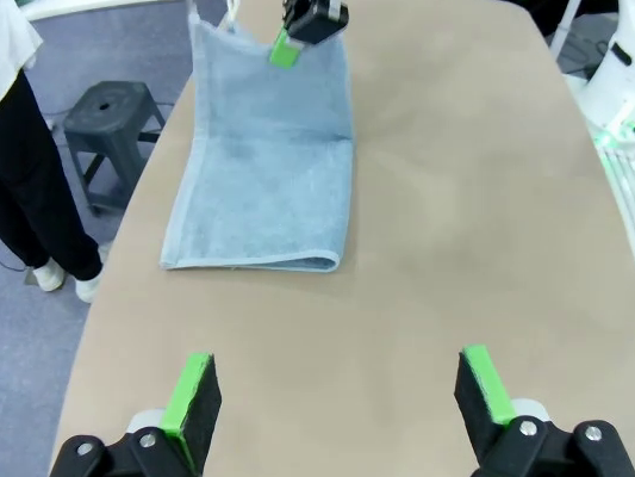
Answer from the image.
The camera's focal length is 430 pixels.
> What's the depth to point [160, 323]? Answer in cm. Just the number.
38
> Kindly provide the distance between point [160, 323] and point [37, 296]. Answer in cm. Just the number.
132
> how far between point [47, 347] and point [82, 149]
Answer in cm. Just the number.
68
> Range to point [628, 193]? Answer in cm. Just the number.
67
> Is point [6, 121] further back in the scene than point [47, 347]? Answer yes or no.
no
> am i right that point [236, 440] is further from camera than point [82, 149]
Answer yes or no.
no
> Would you say point [37, 296] lies more than 270 cm from where the camera is? Answer yes or no.
no
